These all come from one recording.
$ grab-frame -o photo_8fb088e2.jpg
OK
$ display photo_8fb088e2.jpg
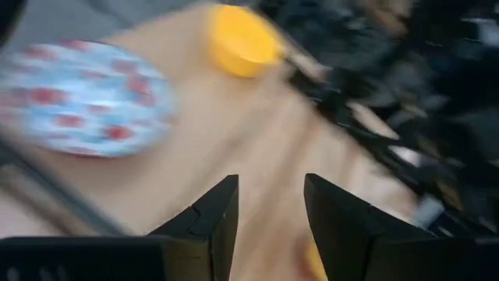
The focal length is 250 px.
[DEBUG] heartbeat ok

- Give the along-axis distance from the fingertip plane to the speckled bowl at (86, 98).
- Approximately 15.6 cm
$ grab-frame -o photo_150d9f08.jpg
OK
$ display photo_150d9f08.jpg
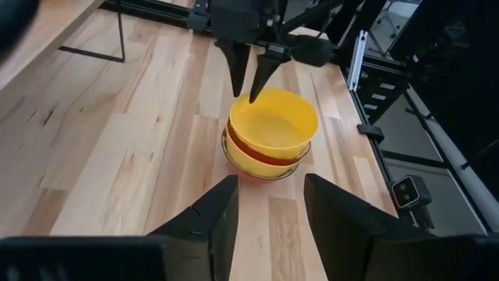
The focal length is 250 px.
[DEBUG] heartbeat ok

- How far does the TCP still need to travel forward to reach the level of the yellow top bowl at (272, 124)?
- Approximately 25.4 cm
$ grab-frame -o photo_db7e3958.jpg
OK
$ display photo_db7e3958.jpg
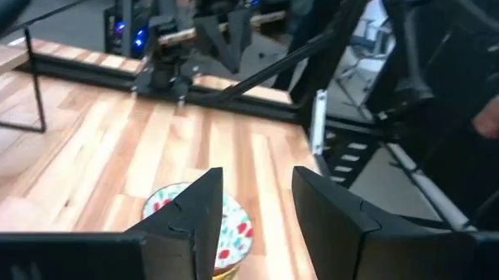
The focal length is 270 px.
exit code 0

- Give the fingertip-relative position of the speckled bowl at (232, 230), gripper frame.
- Left by 1.4 cm, down by 16.0 cm and forward by 16.3 cm
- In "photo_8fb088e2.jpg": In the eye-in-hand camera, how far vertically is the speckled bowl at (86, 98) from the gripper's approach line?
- Up by 1.1 cm
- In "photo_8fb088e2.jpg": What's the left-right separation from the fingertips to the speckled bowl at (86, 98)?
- Left by 17.8 cm
